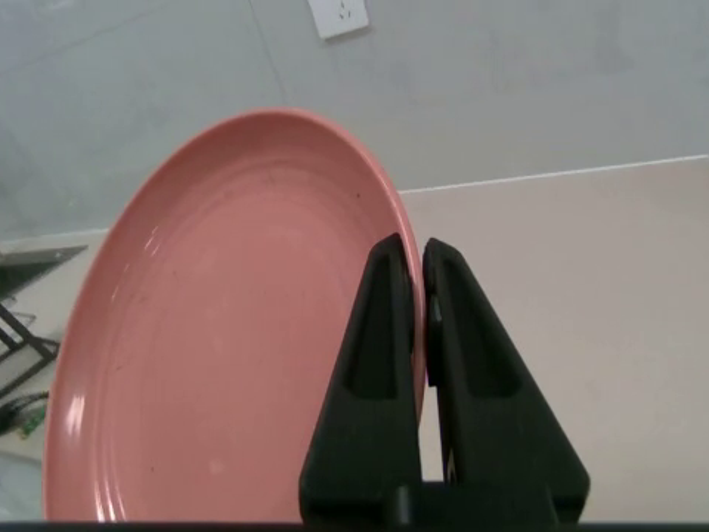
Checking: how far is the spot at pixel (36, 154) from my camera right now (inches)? 42.6 inches
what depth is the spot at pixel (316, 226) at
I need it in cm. 15.1 centimeters
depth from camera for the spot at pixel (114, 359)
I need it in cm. 18.2 centimeters
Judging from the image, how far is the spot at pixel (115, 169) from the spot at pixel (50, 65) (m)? 0.213 meters
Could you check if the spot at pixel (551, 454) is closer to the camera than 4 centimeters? No
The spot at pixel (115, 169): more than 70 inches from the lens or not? No
